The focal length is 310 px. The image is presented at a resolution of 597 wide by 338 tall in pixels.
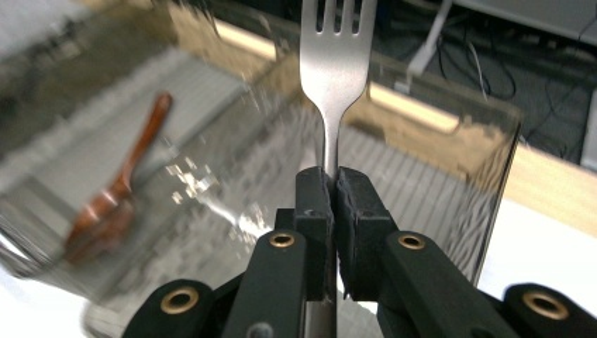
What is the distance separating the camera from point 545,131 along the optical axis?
4.066 ft

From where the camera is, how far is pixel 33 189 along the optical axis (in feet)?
0.86

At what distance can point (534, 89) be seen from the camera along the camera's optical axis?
1371 mm

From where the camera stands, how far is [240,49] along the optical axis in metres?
0.34

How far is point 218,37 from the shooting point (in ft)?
1.12

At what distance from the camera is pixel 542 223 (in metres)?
0.25

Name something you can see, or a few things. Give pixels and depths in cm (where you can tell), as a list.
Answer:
- silver fork (334, 64): 12.6 cm
- wooden spoon (120, 196)

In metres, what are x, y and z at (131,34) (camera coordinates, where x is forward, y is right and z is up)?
(0.329, -0.180, 0.146)

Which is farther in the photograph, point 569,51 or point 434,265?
point 569,51

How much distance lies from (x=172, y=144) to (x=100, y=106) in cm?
8.6

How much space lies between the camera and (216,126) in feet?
0.73

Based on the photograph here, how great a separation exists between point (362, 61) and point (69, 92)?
288mm

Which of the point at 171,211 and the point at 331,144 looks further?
the point at 171,211

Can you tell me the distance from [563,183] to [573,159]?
1.23 metres

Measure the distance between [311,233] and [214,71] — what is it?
1.068ft

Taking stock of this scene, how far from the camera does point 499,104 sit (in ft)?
0.74

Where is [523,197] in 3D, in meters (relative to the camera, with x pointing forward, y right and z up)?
(0.255, 0.189, -0.024)

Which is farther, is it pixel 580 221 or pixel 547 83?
pixel 547 83
